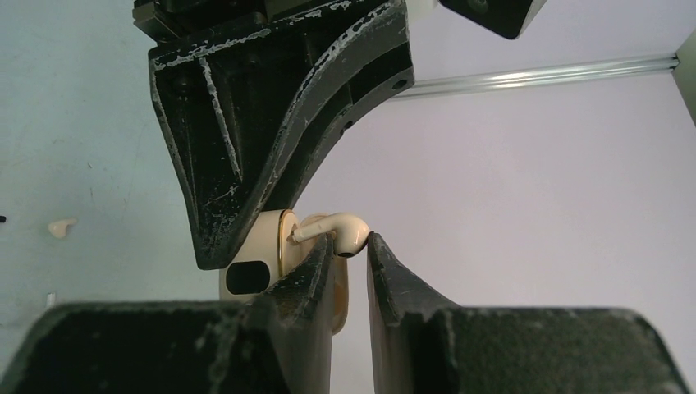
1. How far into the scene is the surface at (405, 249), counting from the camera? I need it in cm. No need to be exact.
75
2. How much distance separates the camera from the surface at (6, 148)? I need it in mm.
321
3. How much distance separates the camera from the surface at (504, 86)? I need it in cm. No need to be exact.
83
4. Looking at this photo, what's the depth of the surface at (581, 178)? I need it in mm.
715
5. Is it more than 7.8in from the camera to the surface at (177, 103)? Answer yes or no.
No.
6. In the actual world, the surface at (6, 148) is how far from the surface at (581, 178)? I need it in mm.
879
